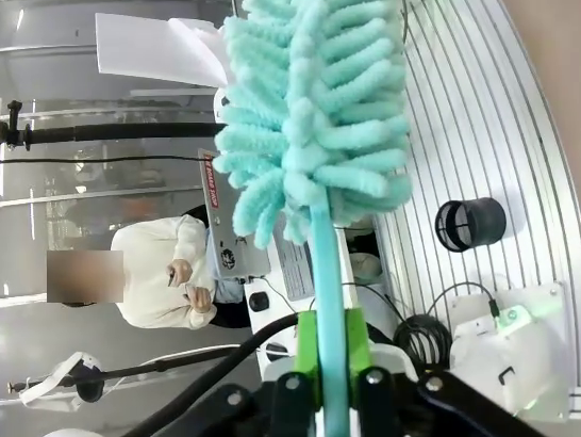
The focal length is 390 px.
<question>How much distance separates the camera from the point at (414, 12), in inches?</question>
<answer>~25.7 inches.</answer>
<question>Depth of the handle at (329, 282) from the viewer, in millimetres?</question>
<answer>~130 millimetres.</answer>
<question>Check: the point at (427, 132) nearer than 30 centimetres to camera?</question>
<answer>No.</answer>
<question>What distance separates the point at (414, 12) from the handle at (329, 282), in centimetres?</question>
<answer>~70.9 centimetres.</answer>
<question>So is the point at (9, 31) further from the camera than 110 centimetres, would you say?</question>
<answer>Yes.</answer>
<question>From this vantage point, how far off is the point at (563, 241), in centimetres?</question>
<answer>~44.5 centimetres.</answer>
